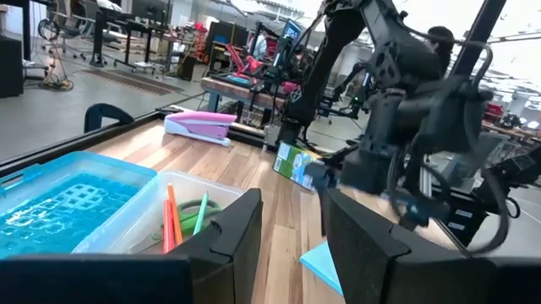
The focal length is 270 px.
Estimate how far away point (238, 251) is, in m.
0.061
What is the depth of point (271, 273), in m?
0.332
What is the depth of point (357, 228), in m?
0.074
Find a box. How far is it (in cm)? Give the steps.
Pixel: (293, 157)
Edge pixels: (292, 180), (303, 149)
Size in the image = √((303 - 292)² + (180 - 149)²) = 33 px
Physical size ≈ 7.2 cm
Distance from the camera = focal length × physical size / size in the image = 270 × 7.2 / 33 = 58.9 cm
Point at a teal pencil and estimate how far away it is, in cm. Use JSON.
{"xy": [205, 197], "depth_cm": 41.3}
